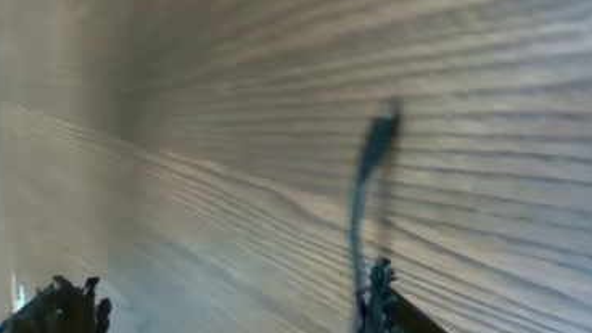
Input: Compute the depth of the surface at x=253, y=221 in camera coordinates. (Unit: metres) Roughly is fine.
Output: Looks like 0.31 m.
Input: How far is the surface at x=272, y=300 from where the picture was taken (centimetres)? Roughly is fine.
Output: It's 32 cm away.
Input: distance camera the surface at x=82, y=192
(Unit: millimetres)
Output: It's roughly 531 mm from the lens.
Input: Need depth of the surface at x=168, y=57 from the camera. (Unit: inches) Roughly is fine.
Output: 14 in.
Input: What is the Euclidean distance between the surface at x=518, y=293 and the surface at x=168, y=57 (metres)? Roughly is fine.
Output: Roughly 0.26 m.
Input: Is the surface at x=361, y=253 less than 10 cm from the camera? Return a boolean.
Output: False
